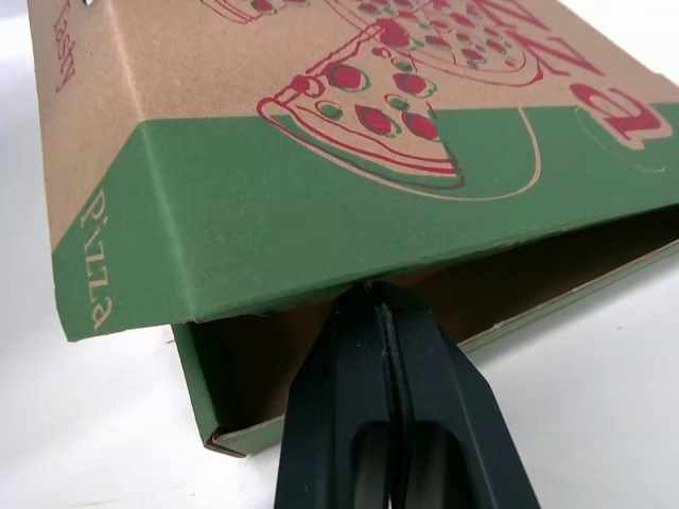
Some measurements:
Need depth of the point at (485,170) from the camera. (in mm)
101
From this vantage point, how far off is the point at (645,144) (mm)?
137
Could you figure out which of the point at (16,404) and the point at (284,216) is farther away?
point at (16,404)
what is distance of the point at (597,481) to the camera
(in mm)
129
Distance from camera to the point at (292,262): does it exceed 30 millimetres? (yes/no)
yes
